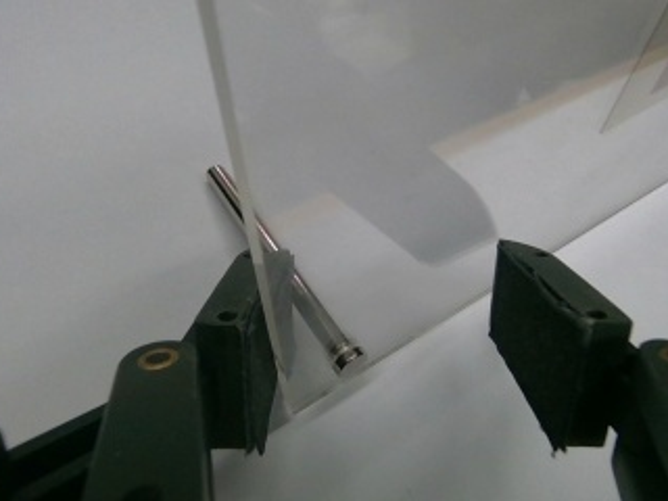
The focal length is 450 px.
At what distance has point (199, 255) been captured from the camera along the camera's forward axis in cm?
11.9

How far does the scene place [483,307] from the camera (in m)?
0.110

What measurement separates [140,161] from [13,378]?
2.50 inches

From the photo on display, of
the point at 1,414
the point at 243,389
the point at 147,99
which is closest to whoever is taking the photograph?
the point at 243,389

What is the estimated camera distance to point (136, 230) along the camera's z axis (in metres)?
0.120

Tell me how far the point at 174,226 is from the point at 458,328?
7.8 cm

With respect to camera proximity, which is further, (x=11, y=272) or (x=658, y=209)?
(x=658, y=209)

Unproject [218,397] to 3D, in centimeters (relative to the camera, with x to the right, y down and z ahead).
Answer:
(-1.7, 2.2, 6.8)

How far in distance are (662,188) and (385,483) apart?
137 millimetres

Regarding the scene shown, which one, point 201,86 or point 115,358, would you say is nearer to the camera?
point 115,358

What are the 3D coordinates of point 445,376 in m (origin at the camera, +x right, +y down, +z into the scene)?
(0.028, 0.032, 0.113)

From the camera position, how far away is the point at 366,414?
10.6 cm

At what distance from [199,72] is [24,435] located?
0.373 feet

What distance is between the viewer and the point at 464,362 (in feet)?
0.361

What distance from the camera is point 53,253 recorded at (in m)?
0.114

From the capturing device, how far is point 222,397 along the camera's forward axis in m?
0.068

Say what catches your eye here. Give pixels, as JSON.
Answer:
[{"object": "polished metal pin", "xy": [307, 297]}]

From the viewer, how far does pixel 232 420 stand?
0.069m
